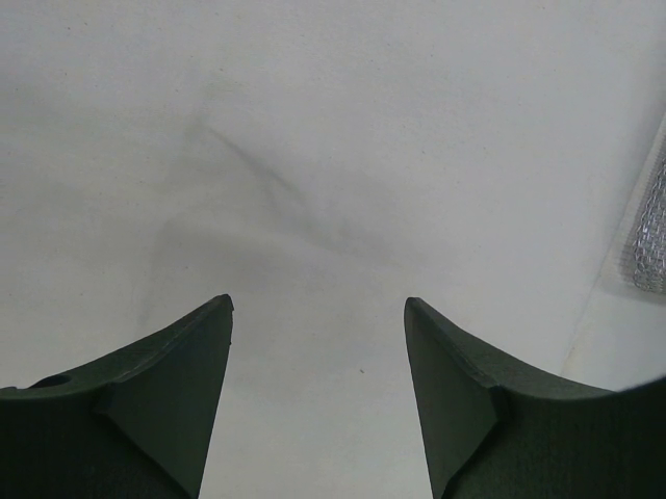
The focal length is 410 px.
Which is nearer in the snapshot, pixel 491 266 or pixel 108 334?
pixel 108 334

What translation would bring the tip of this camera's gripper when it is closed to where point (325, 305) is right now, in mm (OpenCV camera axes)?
(0, 10, 86)

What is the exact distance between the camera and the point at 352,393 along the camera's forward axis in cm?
25.4

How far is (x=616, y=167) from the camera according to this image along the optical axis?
0.27 meters

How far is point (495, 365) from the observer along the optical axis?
8.5cm

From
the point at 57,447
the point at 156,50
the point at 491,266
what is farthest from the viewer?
the point at 491,266

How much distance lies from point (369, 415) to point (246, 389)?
0.272 ft

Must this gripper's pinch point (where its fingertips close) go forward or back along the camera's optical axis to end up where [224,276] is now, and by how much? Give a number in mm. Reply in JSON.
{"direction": "forward", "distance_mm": 66}

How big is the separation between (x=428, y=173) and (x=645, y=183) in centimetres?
17.2

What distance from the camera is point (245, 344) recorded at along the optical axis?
22.7cm

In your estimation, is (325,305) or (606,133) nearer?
(325,305)

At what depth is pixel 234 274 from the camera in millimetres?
216

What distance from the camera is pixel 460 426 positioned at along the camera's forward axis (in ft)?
0.28

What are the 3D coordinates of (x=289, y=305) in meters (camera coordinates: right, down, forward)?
(-0.026, 0.028, 0.229)

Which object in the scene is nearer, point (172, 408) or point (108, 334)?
point (172, 408)

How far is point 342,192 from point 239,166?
2.21 inches

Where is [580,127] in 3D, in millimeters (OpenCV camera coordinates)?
(156, -81, 258)

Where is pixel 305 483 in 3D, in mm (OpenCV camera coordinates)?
(-20, 148, 260)

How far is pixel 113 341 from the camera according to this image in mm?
206

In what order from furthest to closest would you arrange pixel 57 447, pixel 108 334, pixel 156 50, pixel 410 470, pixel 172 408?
1. pixel 410 470
2. pixel 108 334
3. pixel 156 50
4. pixel 172 408
5. pixel 57 447

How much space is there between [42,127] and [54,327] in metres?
0.09

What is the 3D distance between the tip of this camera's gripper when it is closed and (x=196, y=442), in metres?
0.06

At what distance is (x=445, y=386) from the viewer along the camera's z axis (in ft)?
0.31

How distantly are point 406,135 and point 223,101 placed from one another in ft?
0.32

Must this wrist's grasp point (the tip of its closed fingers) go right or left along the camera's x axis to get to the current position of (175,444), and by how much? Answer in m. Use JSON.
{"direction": "left", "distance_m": 0.032}

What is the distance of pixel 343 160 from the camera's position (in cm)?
21.9

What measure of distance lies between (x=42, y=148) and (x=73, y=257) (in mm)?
51
